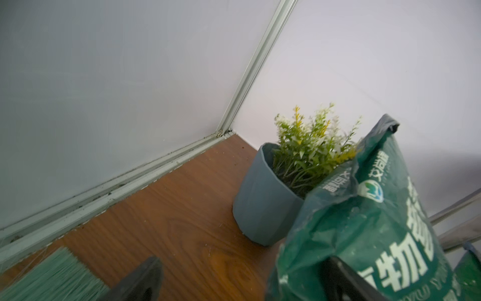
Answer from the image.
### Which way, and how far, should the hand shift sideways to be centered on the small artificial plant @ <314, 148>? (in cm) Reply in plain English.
The lateral shift required before the jaws line up with the small artificial plant @ <314, 148> is 9.2 centimetres to the right.

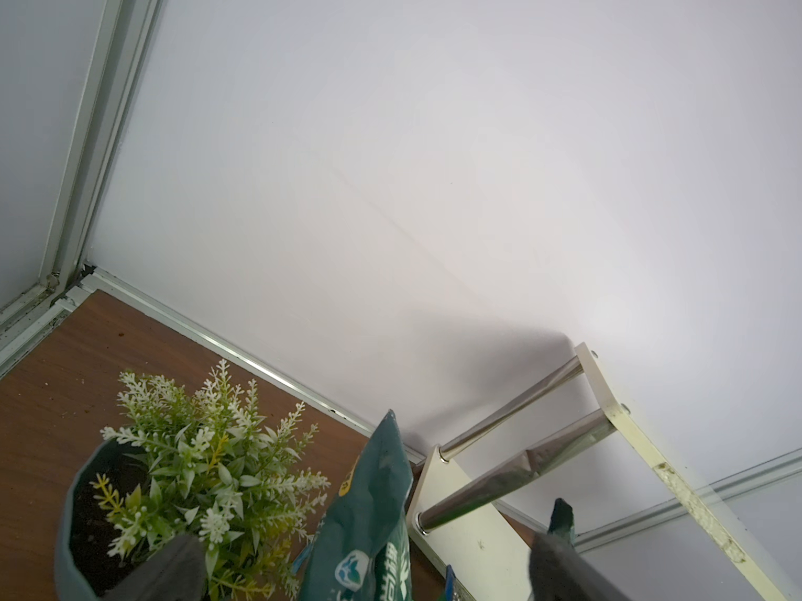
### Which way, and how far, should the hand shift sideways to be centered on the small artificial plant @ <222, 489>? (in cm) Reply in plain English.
The lateral shift required before the jaws line up with the small artificial plant @ <222, 489> is 8.3 centimetres to the left.

